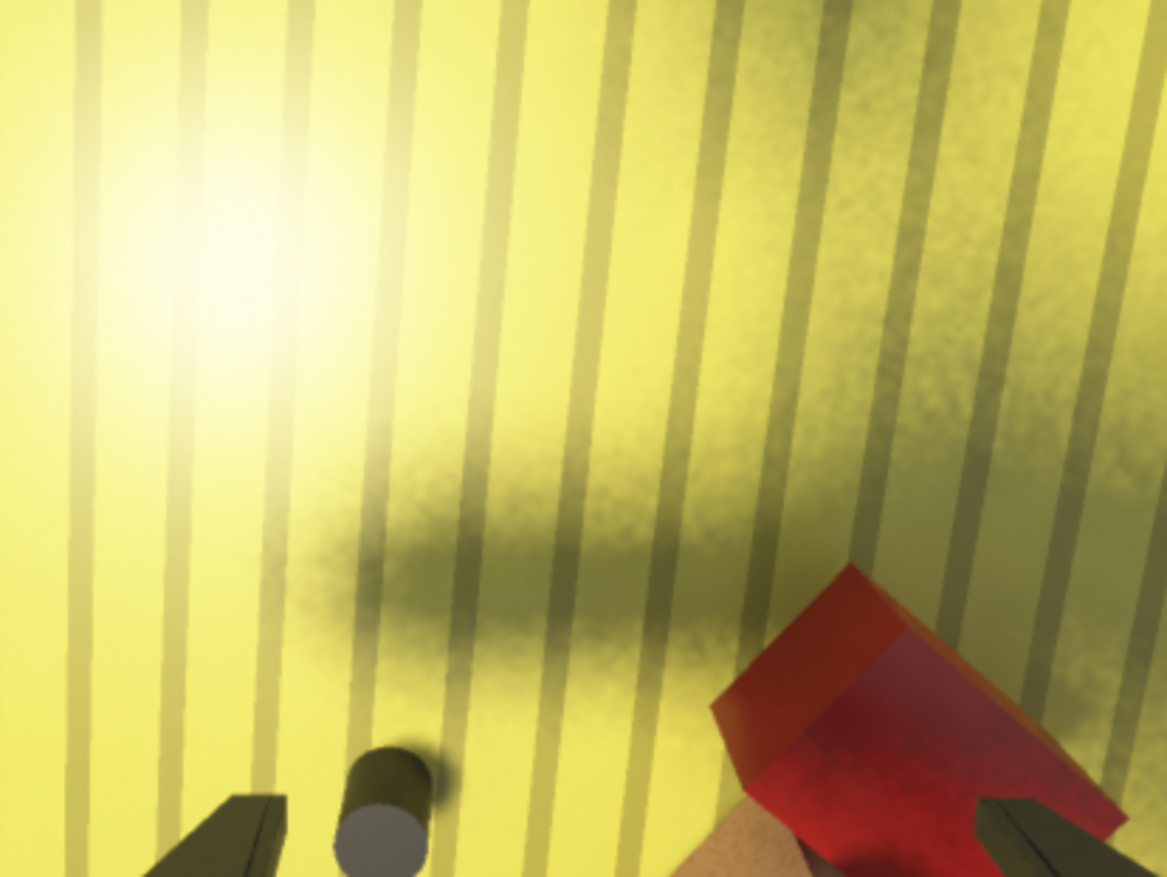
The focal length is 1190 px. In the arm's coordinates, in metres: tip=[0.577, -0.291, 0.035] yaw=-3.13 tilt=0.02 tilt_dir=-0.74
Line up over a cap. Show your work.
Cap: pixel (384, 819)
Going straight down, the gripper lands at: (589, 623)
Gap right in the picture: about -0.034 m
Gap up in the picture: about -0.027 m
Picture right, in the arm's axes = (cos(yaw), sin(yaw)) = (cos(-3.13), sin(-3.13)) = (-1.000, -0.012)
Picture up, in the arm's axes = (-sin(yaw), cos(yaw)) = (0.012, -1.000)
Move = gap right * picture right + gap up * picture up = -0.034 * (-1.000, -0.012) + (-0.027) * (0.012, -1.000) = (0.034, 0.027) m
Goal = tip + move = (0.577, -0.291) + (0.034, 0.027) = (0.611, -0.264) m
Length of the move = sqrt(0.034^2 + 0.027^2) = 0.043 m
Lined up before moving (within 0.02 m)? 0.043 >= 0.02, so no
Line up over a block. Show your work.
Block: pixel (897, 759)
Going straight down, the gripper lands at: (589, 623)
Gap right in the picture: about 0.046 m
Gap up in the picture: about -0.010 m
Picture right, in the arm's axes = (cos(yaw), sin(yaw)) = (cos(-3.13), sin(-3.13)) = (-1.000, -0.012)
Picture up, in the arm's axes = (-sin(yaw), cos(yaw)) = (0.012, -1.000)
Move = gap right * picture right + gap up * picture up = 0.046 * (-1.000, -0.012) + (-0.010) * (0.012, -1.000) = (-0.046, 0.009) m
Goal = tip + move = (0.577, -0.291) + (-0.046, 0.009) = (0.531, -0.282) m
Length of the move = sqrt((-0.046)^2 + 0.009^2) = 0.047 m
Lined up before moving (within 0.02 m)? 0.047 >= 0.02, so no
